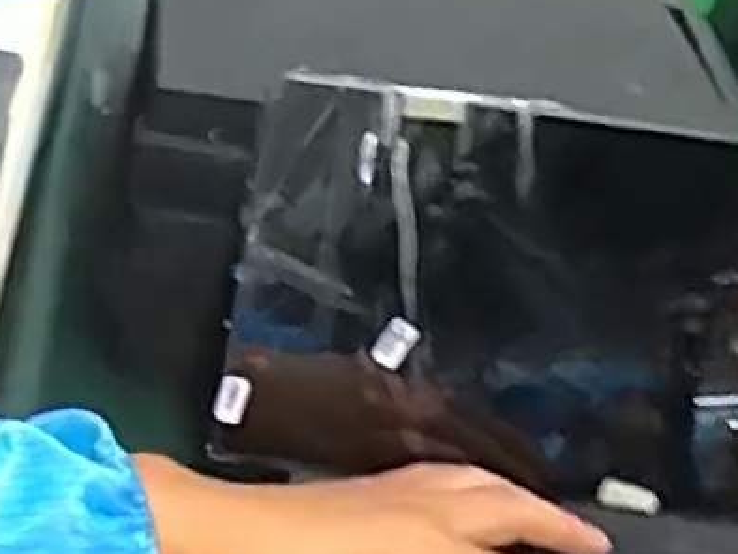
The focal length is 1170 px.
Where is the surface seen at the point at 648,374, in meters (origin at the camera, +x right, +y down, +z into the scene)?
(0.118, 0.041, 0.532)

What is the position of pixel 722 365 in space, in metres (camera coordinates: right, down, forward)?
(0.149, 0.036, 0.534)

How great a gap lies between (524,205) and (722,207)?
80 millimetres

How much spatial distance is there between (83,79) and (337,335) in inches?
13.68

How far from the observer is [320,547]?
424 mm

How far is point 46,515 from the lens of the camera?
37.2 centimetres

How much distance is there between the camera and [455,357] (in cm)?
51.7

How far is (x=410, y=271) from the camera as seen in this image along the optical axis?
499mm

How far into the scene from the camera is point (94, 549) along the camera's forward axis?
378mm

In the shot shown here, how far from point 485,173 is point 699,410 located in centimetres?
14.5

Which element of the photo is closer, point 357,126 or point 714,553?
point 357,126

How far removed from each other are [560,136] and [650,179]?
0.042 meters

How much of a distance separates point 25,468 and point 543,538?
212 mm

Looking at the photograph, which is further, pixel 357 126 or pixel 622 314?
pixel 622 314

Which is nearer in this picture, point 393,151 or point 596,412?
point 393,151

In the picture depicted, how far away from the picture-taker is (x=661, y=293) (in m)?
0.520

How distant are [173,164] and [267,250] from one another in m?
0.053

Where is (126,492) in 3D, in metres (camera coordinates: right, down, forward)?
(-0.082, 0.072, 0.393)

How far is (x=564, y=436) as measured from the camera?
0.537m

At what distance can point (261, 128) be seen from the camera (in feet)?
1.554

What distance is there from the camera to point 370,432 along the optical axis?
1.715ft
